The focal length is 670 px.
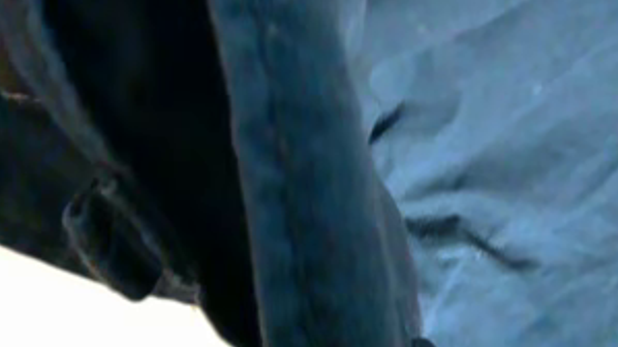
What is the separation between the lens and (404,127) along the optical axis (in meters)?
0.286

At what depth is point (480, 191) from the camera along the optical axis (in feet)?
1.012

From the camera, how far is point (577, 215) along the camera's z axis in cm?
32.2

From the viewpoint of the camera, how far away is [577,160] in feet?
1.038

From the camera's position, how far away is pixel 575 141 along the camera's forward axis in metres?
0.315

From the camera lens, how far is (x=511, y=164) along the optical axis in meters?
0.309

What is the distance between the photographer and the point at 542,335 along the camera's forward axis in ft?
1.080

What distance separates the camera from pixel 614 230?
0.330 metres

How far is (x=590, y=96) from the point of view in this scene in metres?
0.314

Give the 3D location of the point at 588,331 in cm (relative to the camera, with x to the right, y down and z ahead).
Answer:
(14.3, 8.1, 33.6)
